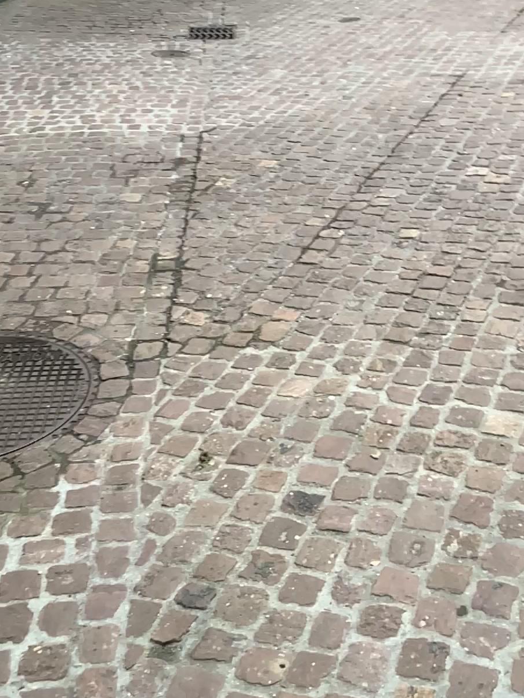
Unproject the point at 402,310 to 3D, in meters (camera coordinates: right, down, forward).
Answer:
(0.47, -0.13, 3.10)

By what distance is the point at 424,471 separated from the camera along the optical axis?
237 centimetres

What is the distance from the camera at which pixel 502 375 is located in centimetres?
268

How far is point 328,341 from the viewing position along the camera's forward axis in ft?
9.83

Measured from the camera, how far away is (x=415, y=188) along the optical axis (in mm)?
4064

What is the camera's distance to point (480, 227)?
3609 millimetres

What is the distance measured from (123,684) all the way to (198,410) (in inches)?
37.5

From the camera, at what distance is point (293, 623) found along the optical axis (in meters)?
2.01

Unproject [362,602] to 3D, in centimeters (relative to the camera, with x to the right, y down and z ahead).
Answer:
(22, 54, 203)

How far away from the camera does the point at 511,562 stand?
206 cm

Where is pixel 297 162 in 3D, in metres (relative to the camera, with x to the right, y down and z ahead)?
(0.18, -0.93, 4.55)

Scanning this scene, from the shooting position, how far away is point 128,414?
276 centimetres

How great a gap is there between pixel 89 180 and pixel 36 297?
121 centimetres

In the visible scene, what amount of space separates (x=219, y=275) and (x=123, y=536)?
142 cm

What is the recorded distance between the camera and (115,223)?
4.00m

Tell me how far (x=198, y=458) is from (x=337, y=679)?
2.72ft
